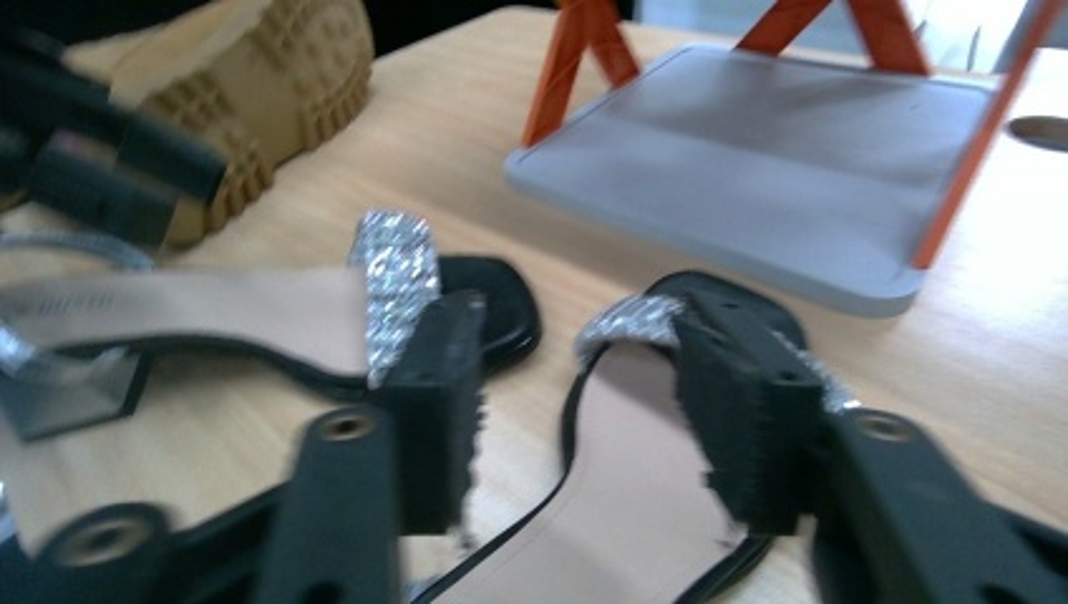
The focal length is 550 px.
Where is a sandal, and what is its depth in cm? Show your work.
Position in the image: (633, 537)
Opposite edges: (562, 431), (761, 554)
Size in pixels = sqrt((761 - 562)**2 + (554 - 431)**2) = 234 px
Actual size ~ 7.2 cm
Distance from the camera = focal length * actual size / size in pixels = 550 * 7.2 / 234 = 16.9 cm
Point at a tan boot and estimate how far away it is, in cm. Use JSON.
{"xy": [250, 71], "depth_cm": 36.5}
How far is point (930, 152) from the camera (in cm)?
31.9
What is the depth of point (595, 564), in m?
0.143
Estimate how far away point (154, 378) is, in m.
0.259
